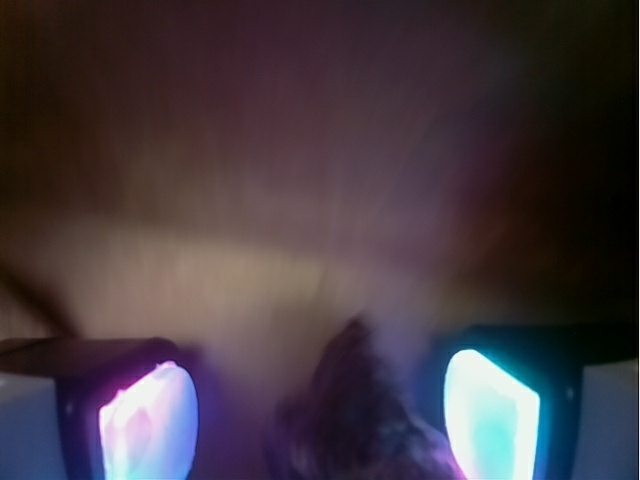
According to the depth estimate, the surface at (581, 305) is 2.9 in from the camera.
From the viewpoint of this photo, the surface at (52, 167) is 2.8 in away.
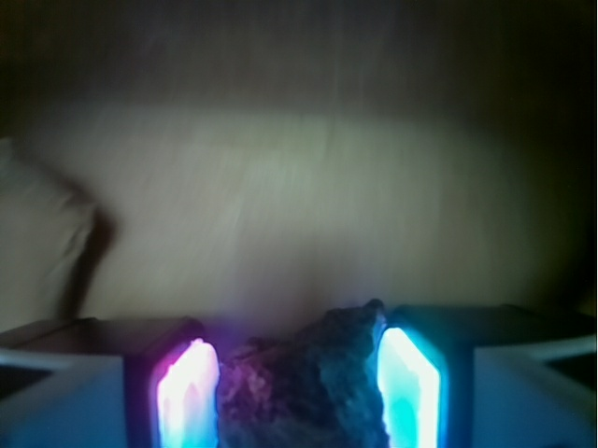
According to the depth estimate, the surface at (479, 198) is 3.5 in from the camera.
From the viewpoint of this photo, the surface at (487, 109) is 3.5 in away.
